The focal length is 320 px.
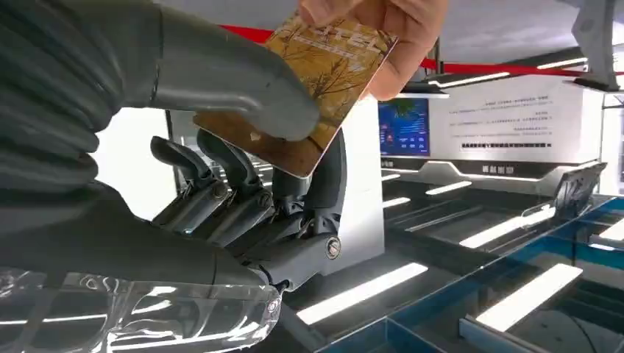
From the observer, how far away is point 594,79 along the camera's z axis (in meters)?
2.237

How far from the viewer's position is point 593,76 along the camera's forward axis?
7.349ft
